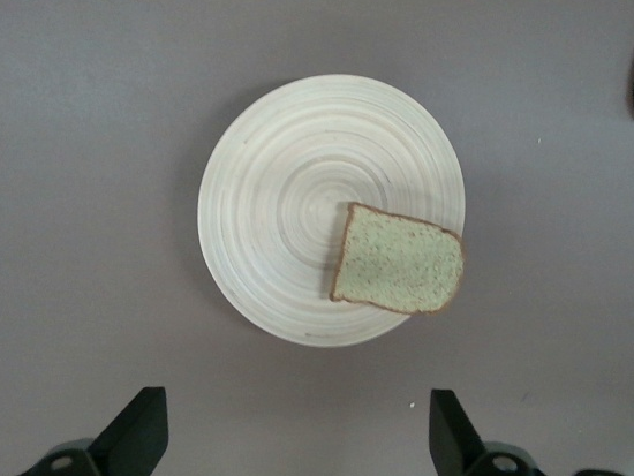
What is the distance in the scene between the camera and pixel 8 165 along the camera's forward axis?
446 millimetres

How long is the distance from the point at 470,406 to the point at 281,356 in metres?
0.30

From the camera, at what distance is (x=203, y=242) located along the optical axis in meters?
0.47

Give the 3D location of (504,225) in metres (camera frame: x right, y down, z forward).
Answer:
(0.249, -0.017, 0.588)

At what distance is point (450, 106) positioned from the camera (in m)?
0.54

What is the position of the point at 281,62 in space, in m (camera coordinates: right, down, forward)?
(-0.038, -0.189, 0.485)

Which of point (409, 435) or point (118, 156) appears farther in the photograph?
point (409, 435)

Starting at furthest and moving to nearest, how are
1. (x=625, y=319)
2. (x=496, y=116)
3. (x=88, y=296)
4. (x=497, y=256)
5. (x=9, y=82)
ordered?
(x=625, y=319)
(x=497, y=256)
(x=496, y=116)
(x=88, y=296)
(x=9, y=82)

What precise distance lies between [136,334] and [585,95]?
2.066 ft

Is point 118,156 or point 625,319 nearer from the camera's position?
point 118,156

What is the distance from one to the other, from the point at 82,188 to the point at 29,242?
7.9 cm

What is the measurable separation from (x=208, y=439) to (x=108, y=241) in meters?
0.28

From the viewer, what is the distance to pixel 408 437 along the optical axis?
0.63 m

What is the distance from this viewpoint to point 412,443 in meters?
0.64

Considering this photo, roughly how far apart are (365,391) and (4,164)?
1.620 ft

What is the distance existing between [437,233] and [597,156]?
0.28 metres

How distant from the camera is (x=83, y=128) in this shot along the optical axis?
1.489 ft

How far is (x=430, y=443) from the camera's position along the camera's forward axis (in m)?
0.15

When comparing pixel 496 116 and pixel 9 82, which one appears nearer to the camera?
pixel 9 82

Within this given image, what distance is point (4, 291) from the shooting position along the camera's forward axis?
472mm

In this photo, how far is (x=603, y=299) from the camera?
65.3 centimetres

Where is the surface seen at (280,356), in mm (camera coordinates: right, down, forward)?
(-46, 150, 563)

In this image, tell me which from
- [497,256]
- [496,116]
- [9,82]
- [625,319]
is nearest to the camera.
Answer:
[9,82]
